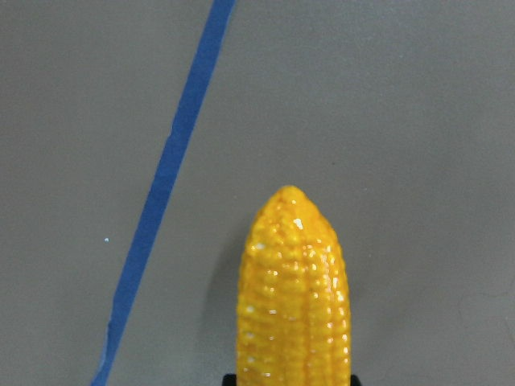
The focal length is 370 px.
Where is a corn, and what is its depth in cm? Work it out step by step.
Position in the image: (294, 309)
Opposite edges: (238, 285), (347, 285)
Apparent span = 347 - 238 = 109 px
True span ~ 3.8 cm
Distance = focal length * true span / apparent span = 370 * 3.8 / 109 = 12.9 cm
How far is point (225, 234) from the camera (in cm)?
17.8
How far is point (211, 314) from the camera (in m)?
0.185
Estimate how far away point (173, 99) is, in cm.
16.9
